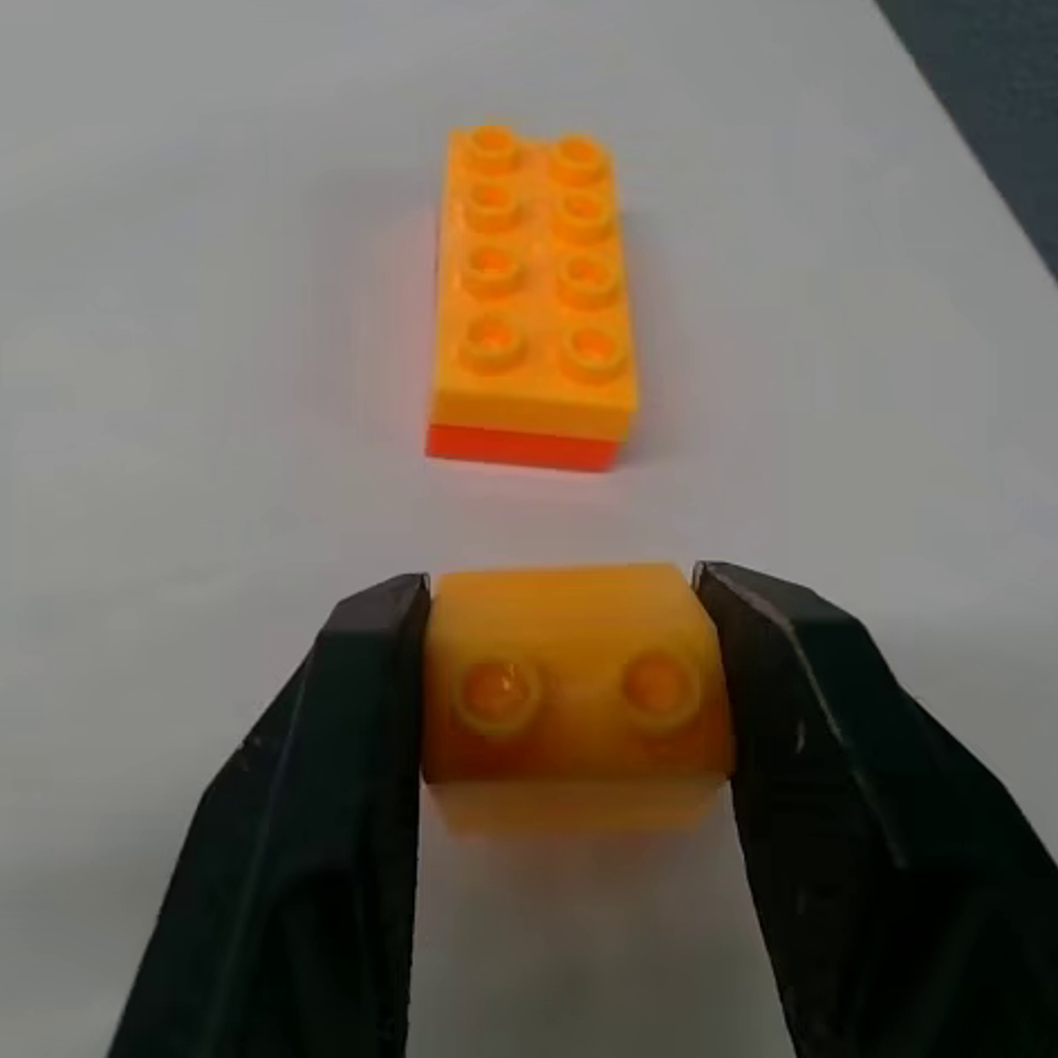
The breadth of the longer orange brick seen at x=530, y=292 is about 32 mm.
Of the longer orange brick seen at x=530, y=292 and the small orange brick seen at x=572, y=700, the more remote from the camera is the longer orange brick.
